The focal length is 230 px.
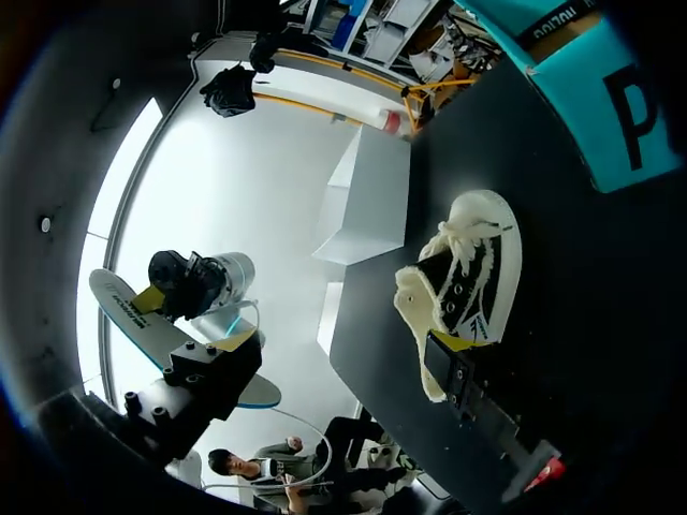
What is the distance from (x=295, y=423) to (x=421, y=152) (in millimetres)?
1936

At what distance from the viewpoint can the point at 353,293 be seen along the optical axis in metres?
0.693

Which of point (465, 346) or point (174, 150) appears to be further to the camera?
point (174, 150)

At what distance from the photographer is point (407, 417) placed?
292 mm

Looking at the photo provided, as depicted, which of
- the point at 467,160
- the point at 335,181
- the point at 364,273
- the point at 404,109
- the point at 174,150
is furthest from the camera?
the point at 404,109

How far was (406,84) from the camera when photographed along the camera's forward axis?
5.767 ft

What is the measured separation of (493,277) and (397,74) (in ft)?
7.749

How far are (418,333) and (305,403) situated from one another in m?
1.715

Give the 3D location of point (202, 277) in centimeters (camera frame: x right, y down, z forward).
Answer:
(-19.9, 3.1, 27.0)

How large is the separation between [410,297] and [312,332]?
147.7 centimetres

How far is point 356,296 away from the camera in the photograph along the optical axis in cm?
66.3

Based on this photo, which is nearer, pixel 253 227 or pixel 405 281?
pixel 405 281

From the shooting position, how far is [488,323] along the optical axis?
0.185 metres

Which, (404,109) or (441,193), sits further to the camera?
(404,109)

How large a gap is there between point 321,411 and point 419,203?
1797 millimetres

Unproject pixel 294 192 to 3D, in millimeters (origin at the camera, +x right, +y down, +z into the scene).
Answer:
(-379, -474, 1642)

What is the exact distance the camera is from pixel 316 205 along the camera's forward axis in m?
1.683

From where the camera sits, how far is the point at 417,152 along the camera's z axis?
0.496 metres

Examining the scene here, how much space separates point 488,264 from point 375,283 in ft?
1.262

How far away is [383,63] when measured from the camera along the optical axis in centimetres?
161.5

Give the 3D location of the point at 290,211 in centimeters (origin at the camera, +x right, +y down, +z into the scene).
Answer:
(-40.2, -32.1, 162.4)

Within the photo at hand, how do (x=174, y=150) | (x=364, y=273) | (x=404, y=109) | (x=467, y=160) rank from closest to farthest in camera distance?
1. (x=467, y=160)
2. (x=364, y=273)
3. (x=174, y=150)
4. (x=404, y=109)

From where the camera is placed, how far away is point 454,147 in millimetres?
352
